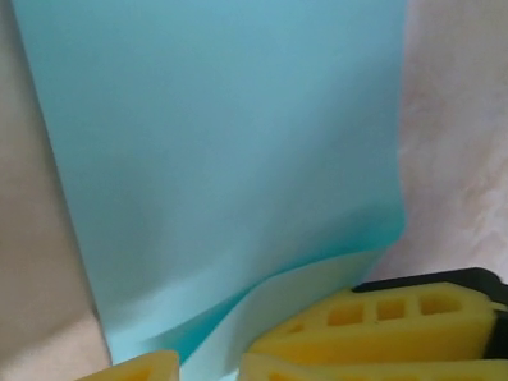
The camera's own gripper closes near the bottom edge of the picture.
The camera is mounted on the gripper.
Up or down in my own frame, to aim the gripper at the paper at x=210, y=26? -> up
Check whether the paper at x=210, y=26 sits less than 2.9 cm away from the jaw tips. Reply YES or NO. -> NO
